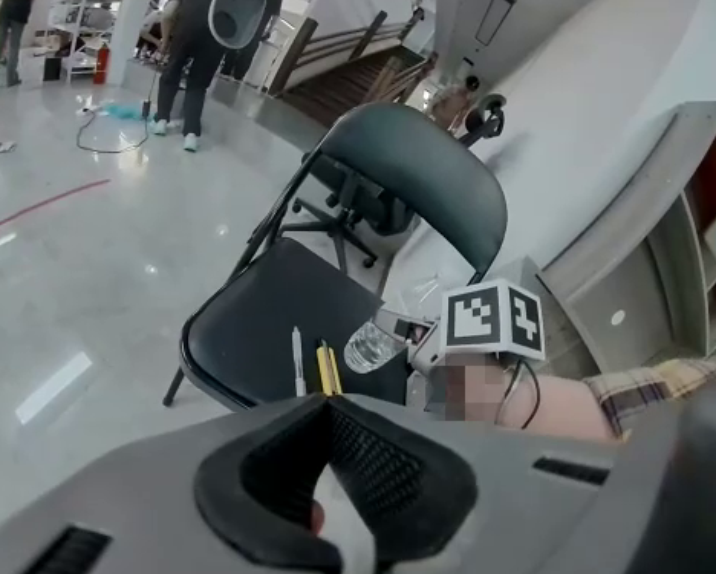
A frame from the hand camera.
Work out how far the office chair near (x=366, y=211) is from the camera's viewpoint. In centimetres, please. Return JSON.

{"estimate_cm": 101.7}

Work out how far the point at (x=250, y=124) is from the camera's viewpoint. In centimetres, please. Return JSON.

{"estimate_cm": 148.2}

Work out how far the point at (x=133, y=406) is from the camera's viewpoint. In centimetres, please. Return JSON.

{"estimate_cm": 39.6}

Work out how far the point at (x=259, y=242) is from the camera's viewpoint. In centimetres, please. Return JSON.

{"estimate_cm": 41.7}

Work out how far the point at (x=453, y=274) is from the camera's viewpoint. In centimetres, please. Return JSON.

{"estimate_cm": 78.4}

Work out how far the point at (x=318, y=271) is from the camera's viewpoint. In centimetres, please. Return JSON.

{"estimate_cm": 51.9}

